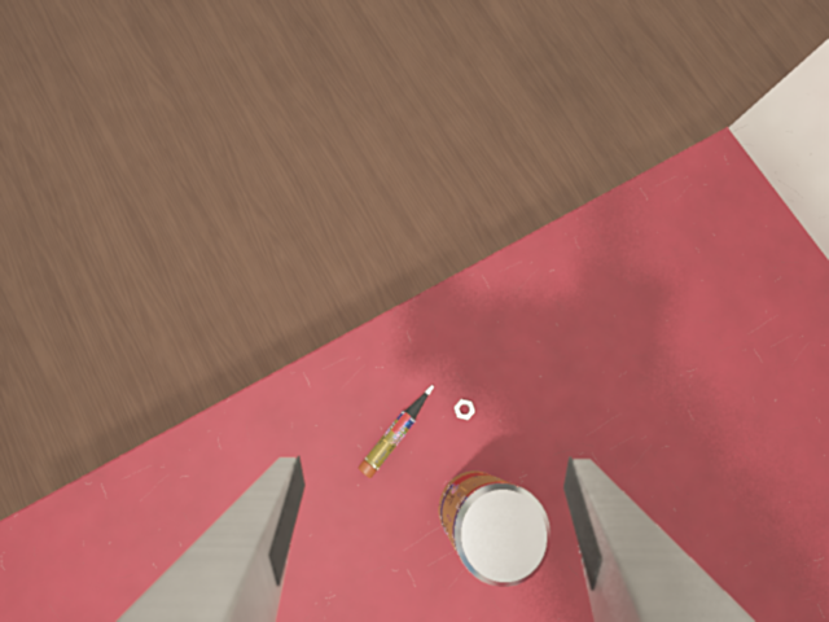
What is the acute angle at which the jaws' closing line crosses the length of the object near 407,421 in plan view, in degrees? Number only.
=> 52
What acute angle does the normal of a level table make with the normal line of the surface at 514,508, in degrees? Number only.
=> 0
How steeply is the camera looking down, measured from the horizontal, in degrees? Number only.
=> 77
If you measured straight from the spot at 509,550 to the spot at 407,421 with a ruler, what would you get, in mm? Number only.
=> 151
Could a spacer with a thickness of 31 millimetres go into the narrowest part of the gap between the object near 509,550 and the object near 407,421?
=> Yes.
